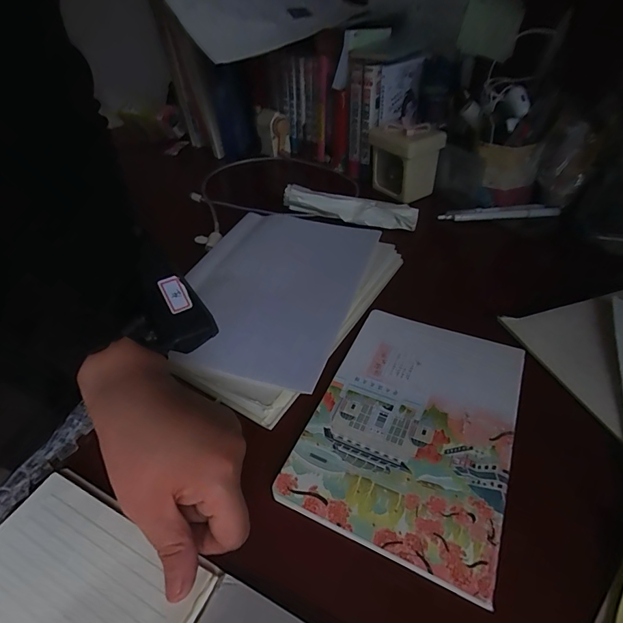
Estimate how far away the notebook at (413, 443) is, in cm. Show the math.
Edge pixels: (275, 478), (494, 591)
Actual span ~ 19.1 cm
Span in pixels = sqrt((494 - 275)**2 + (591 - 478)**2) = 246 px
Focal length ~ 380 px
Depth = focal length * actual span / span in pixels = 380 * 19.1 / 246 = 29.5 cm
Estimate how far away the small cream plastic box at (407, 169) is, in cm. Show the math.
Edge pixels: (402, 128), (402, 203)
Actual span ~ 11.0 cm
Span in pixels = 203 - 128 = 75 px
Depth = focal length * actual span / span in pixels = 380 * 11.0 / 75 = 55.7 cm
